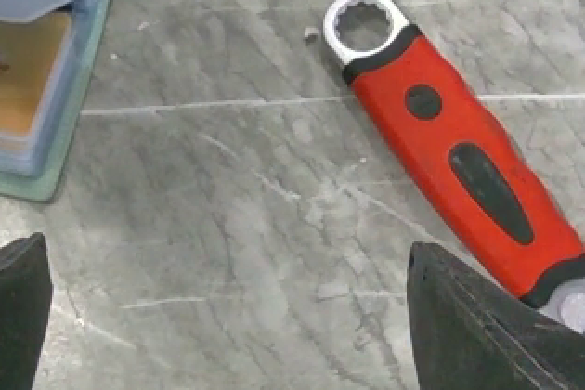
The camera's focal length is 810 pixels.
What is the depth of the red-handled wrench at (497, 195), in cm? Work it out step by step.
Actual span ≈ 3.4 cm
Edges: (452, 228), (532, 171)
Span in pixels = √((532 − 452)² + (228 − 171)²) = 98 px
Distance = focal length × actual span / span in pixels = 810 × 3.4 / 98 = 28.1 cm
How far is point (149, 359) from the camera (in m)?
0.289
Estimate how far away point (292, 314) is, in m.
0.287
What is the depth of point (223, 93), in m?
0.316
